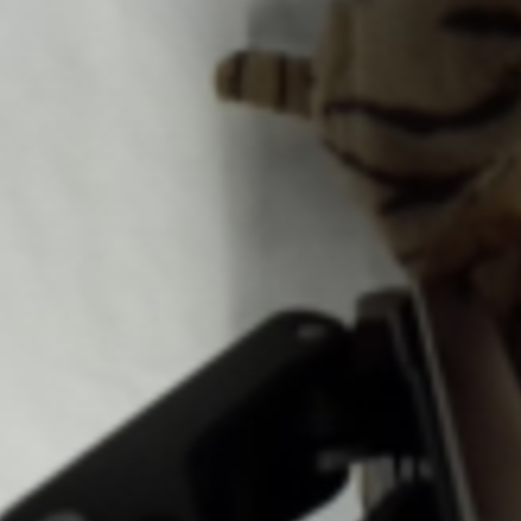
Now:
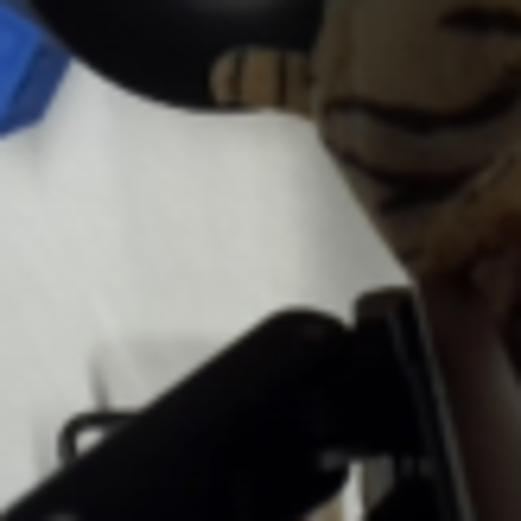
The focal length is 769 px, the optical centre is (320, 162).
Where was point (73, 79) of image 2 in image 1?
out of view
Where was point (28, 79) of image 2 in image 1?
out of view
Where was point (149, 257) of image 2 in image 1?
out of view
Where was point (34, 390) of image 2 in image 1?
out of view
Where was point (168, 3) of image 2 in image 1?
out of view
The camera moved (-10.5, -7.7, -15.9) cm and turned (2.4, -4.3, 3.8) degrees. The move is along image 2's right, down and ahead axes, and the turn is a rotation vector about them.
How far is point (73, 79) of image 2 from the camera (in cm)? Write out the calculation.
In image 1: out of view, so can't triangulate
Depth by eye ~ 36.0 cm
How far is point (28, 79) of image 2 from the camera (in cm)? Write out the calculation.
In image 1: out of view, so can't triangulate
Depth by eye ~ 32.3 cm
